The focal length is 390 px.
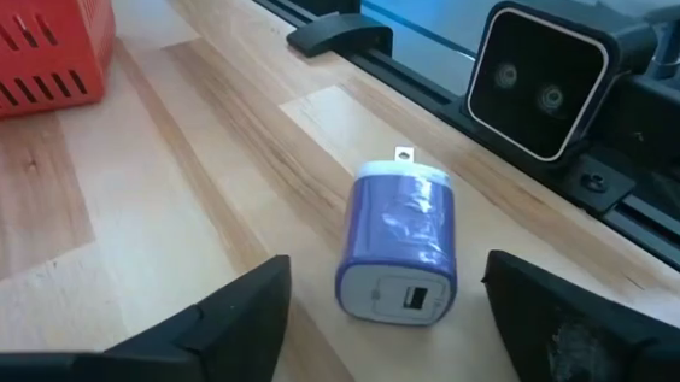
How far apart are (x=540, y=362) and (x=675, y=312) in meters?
0.059

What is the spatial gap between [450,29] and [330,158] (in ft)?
7.925

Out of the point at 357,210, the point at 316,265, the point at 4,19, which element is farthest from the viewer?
the point at 4,19

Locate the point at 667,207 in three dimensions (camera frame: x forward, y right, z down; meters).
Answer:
(0.129, 0.114, 0.006)

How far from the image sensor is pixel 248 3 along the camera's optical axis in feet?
0.960

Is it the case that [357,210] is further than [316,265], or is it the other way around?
[316,265]

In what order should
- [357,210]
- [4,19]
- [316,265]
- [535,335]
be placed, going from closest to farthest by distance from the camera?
[535,335], [357,210], [316,265], [4,19]

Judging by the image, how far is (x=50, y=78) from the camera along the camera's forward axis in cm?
17.8

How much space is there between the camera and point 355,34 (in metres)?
0.230

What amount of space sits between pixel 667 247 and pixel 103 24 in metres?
0.268

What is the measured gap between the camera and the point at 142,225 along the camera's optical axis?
0.136 metres

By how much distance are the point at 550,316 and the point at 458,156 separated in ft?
0.299

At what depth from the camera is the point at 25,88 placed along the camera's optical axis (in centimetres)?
18.0

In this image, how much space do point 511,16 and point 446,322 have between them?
3.93 inches

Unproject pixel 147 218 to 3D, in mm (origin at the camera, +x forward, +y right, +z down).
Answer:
(138, -67, 10)

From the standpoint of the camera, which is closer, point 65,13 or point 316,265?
point 316,265

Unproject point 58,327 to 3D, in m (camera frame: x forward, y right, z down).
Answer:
(0.110, -0.078, 0.038)

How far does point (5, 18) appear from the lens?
6.16 inches

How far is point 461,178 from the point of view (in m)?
0.147

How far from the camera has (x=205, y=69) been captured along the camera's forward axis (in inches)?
8.63

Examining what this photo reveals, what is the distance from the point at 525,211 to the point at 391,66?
117 millimetres

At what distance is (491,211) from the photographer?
0.442 feet

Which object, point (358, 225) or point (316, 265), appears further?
point (316, 265)
